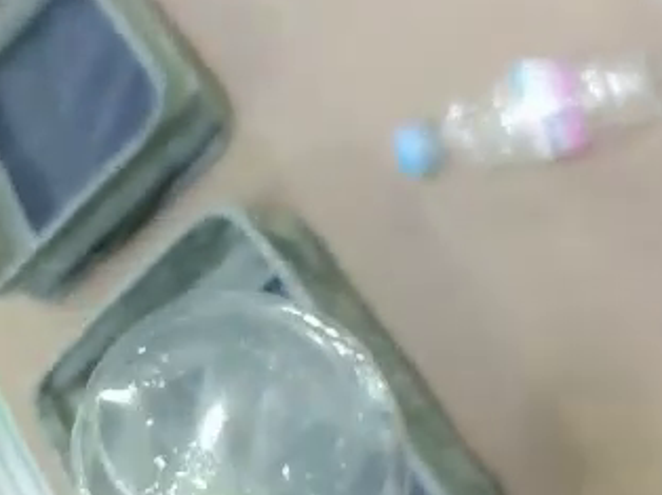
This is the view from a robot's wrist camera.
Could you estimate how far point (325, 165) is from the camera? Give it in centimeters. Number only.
53.5
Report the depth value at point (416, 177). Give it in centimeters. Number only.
51.0
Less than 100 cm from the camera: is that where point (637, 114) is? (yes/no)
Yes.
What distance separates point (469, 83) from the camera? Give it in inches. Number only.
19.9
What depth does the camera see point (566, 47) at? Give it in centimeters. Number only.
48.3
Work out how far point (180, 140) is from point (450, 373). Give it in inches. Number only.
9.4
